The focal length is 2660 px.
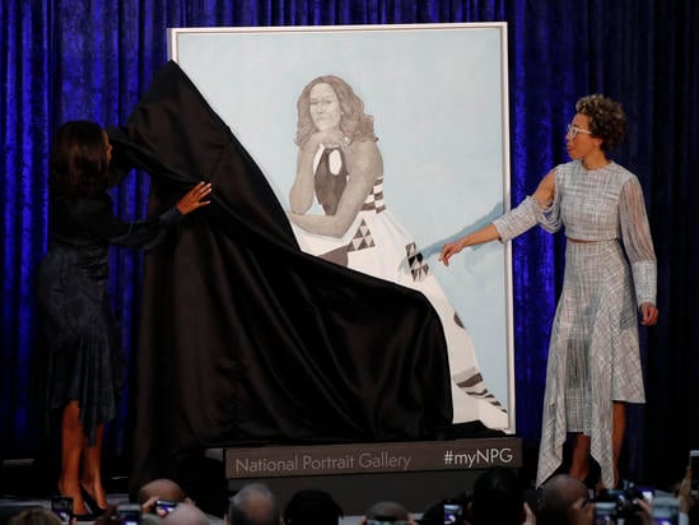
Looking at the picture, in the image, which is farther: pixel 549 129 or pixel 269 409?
pixel 549 129

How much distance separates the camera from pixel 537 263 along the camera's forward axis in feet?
45.1

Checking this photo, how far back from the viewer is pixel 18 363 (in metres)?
13.2

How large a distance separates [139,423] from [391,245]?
199cm

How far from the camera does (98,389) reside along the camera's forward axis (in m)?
10.8

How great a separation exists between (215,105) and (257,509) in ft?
20.4

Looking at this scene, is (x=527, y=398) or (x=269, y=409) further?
(x=527, y=398)

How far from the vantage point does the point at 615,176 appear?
37.6 feet

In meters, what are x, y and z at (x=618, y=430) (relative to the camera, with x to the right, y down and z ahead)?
(1.16, 0.72, 11.51)

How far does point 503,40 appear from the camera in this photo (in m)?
12.6

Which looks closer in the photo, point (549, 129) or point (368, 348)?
point (368, 348)

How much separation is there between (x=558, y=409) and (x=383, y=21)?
9.49 feet

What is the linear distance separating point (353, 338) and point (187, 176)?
100 centimetres

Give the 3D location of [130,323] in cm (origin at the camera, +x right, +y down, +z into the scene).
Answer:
(-110, 30, 1343)

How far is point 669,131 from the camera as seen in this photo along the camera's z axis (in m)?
13.6

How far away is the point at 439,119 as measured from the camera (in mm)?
12670

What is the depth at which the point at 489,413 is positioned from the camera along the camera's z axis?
1248cm

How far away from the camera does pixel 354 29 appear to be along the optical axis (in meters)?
12.6

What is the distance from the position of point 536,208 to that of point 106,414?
7.49ft

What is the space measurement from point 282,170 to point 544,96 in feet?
5.93

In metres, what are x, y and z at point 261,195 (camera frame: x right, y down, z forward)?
(-0.38, -0.29, 11.45)
